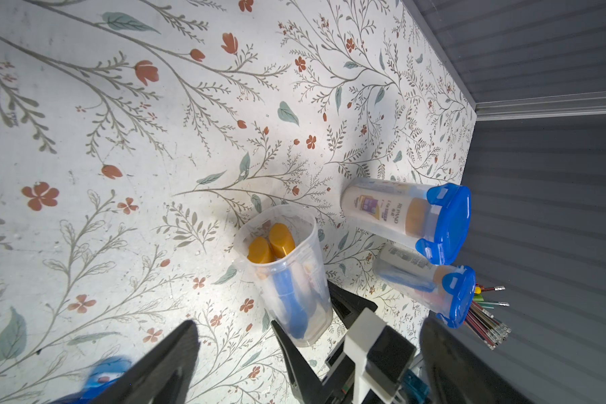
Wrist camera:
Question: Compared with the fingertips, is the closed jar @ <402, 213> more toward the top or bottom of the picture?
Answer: The closed jar @ <402, 213> is closer to the top edge than the fingertips.

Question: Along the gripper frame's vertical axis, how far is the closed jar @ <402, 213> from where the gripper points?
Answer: Move the gripper 1.7 in down.

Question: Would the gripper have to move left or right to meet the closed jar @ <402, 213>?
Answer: Right!

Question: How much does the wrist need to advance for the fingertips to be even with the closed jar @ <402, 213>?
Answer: About 6.6 in along the axis.

